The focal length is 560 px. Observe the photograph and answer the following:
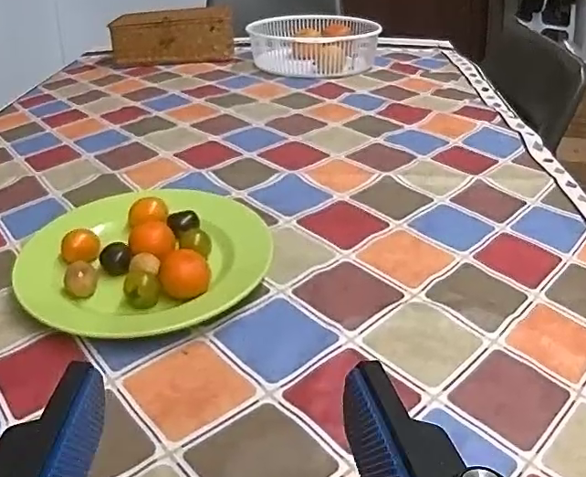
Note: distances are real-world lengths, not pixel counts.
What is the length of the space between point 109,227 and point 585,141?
2017 mm

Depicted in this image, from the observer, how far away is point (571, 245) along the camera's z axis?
499mm

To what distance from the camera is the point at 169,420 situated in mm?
329

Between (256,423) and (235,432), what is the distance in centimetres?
1.4

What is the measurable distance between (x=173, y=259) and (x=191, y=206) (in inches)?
4.82

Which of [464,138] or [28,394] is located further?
[464,138]

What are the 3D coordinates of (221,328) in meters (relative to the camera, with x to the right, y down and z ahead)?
(-0.052, 0.066, 0.406)

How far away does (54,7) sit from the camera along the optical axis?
197.3 centimetres

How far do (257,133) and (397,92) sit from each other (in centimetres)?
29.4

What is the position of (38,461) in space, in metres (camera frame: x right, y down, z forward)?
(-0.042, 0.038, 0.083)

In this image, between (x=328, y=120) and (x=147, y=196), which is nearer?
(x=147, y=196)

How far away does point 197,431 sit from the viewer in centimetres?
32.2

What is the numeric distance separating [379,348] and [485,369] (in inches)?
3.03

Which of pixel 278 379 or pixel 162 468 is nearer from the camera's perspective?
pixel 162 468

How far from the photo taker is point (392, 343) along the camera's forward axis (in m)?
0.392

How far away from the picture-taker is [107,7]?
6.641ft

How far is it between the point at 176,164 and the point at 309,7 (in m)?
0.925

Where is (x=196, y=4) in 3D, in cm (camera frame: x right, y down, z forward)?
(-35.6, -90.4, 201.9)

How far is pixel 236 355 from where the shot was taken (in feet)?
1.250

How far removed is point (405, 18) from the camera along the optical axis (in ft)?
8.063

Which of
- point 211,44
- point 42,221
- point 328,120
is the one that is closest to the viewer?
point 42,221

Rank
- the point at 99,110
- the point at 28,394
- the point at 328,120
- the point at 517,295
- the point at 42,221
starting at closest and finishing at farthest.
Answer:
the point at 28,394
the point at 517,295
the point at 42,221
the point at 328,120
the point at 99,110

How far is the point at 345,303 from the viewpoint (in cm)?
43.1
